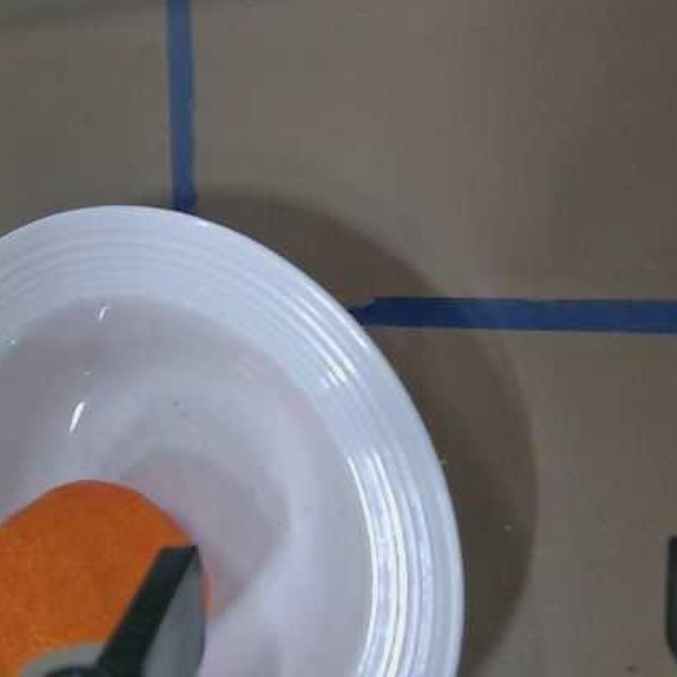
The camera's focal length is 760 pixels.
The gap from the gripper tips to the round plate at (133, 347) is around 145 mm.
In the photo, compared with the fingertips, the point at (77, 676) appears lower.
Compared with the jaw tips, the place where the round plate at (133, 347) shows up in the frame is higher.
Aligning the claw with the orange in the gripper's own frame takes 110 mm to the left and 39 mm down.
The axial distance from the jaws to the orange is 66 mm.
